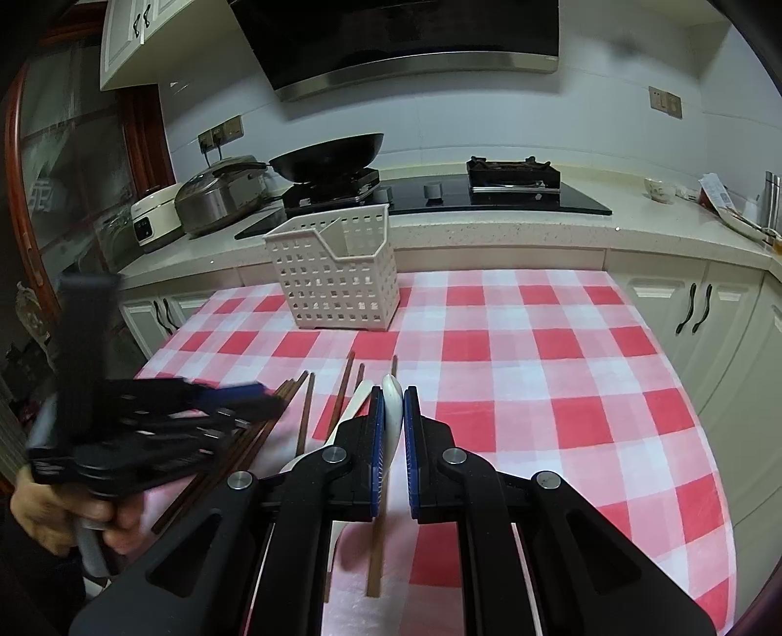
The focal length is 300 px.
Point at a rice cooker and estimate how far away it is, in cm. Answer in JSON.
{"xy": [156, 219], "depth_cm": 83.2}
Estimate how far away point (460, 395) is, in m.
0.286
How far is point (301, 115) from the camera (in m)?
0.864
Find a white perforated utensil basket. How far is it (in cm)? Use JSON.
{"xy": [335, 265], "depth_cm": 34.8}
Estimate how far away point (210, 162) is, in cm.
100.4
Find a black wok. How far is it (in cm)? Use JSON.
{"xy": [337, 157], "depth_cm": 59.9}
